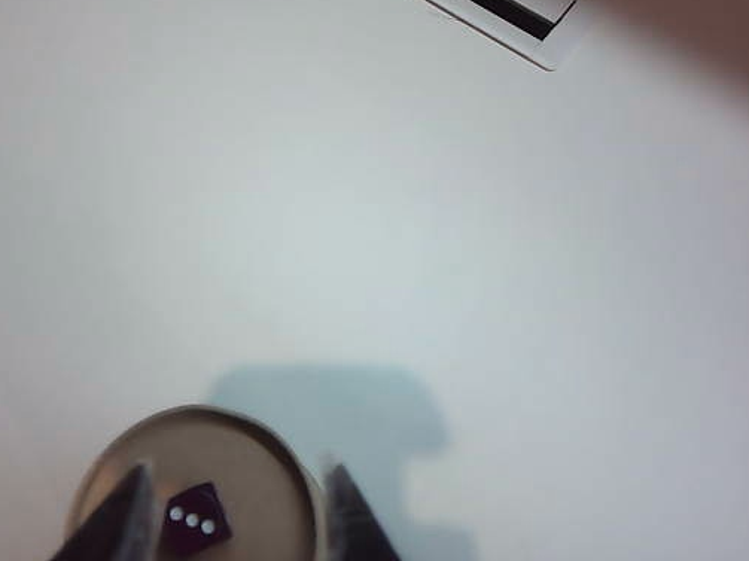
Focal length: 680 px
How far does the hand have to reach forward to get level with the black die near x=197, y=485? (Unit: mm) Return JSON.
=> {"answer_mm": 28}
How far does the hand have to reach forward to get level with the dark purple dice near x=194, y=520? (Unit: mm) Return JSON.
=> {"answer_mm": 21}
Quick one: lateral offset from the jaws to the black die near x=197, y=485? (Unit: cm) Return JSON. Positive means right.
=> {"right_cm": -1.4}
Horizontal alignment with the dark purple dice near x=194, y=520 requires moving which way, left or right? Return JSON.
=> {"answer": "left"}
